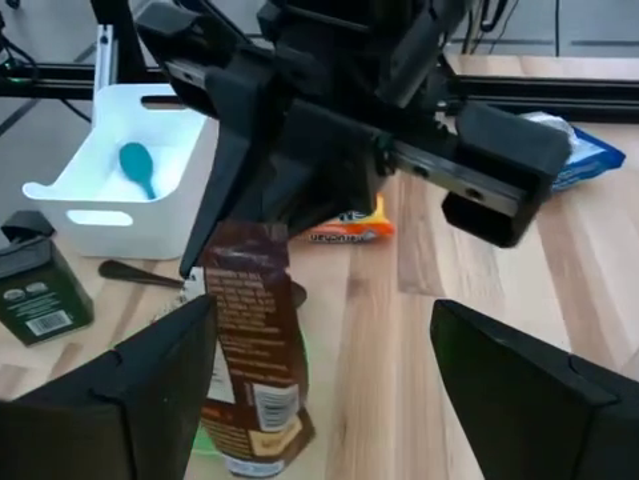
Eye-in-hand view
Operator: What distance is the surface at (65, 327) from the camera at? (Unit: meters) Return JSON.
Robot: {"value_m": 0.342}
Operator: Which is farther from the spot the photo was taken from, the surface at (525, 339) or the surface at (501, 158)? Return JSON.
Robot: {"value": "surface at (501, 158)"}
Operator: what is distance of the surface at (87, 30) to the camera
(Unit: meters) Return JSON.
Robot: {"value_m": 2.876}
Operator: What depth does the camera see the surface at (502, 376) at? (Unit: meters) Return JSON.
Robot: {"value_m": 0.080}
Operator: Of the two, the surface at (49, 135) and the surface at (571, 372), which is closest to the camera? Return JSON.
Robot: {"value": "surface at (571, 372)"}
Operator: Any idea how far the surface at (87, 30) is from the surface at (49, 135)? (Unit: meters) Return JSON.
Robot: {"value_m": 1.331}
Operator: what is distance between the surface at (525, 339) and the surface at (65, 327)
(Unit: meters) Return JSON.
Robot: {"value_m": 0.362}
